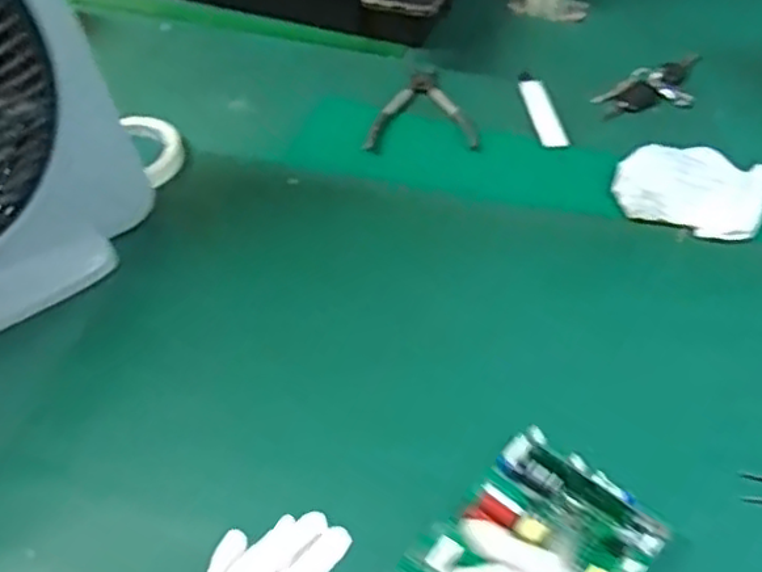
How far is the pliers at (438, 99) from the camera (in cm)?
78.5
